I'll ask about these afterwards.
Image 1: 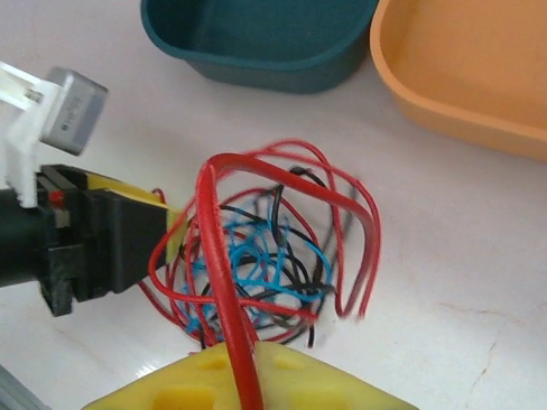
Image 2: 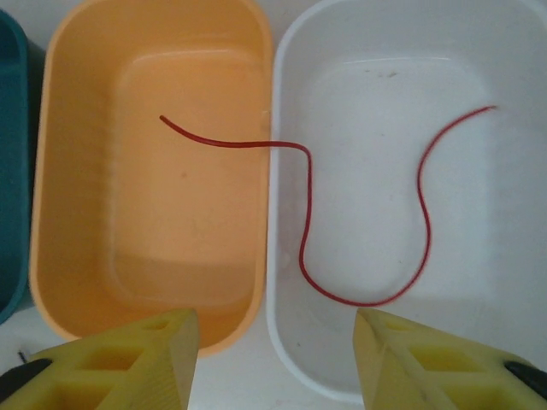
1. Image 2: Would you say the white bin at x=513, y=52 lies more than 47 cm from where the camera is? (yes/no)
No
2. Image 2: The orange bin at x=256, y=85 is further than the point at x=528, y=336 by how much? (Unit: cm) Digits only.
7.5
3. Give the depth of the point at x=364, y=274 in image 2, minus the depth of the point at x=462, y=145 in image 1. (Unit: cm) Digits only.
-4.5
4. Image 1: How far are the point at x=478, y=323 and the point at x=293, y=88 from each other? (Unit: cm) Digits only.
19.3
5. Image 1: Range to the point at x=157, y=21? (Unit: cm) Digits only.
31.3
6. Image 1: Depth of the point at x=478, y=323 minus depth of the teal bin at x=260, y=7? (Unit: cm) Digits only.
-8.1
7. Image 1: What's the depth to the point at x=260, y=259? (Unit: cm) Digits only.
30.2
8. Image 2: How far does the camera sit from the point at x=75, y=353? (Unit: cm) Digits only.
6.7
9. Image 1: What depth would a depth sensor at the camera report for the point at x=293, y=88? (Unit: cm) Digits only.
31.3
